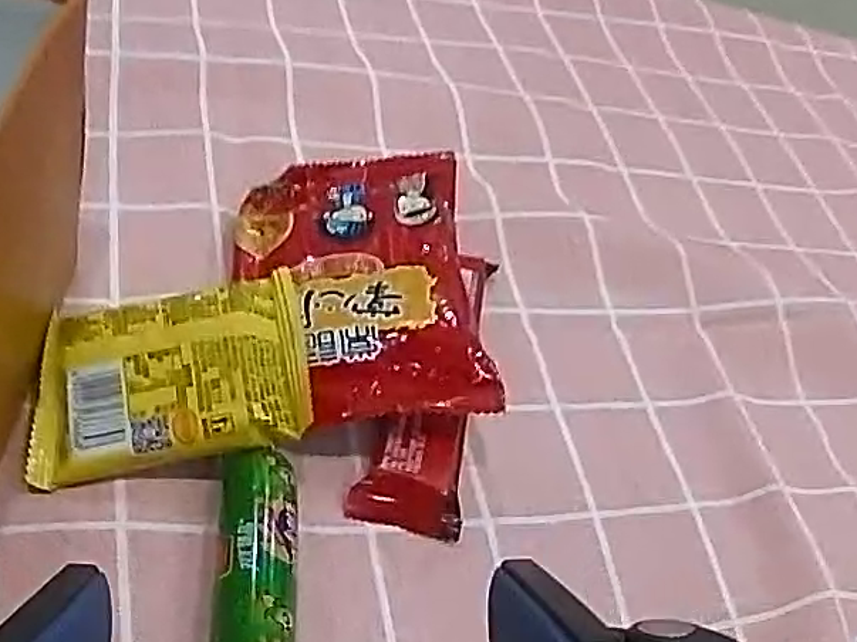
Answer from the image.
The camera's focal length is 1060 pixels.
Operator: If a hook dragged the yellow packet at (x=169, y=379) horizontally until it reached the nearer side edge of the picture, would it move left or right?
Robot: left
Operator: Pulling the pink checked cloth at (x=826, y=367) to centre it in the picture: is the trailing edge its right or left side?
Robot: right
